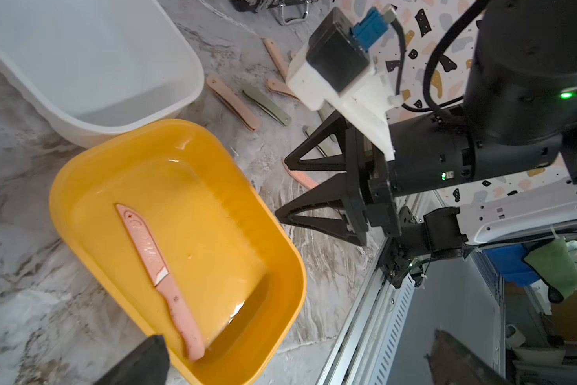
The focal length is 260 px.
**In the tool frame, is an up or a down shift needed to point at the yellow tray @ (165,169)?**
down

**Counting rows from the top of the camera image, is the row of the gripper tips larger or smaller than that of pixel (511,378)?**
smaller

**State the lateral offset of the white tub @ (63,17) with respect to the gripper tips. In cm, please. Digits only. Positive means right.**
-25.7

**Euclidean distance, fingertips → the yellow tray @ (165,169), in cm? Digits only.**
27.8

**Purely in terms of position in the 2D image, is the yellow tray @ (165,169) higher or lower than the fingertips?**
higher

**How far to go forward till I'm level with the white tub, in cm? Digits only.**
27.9

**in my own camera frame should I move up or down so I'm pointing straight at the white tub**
up

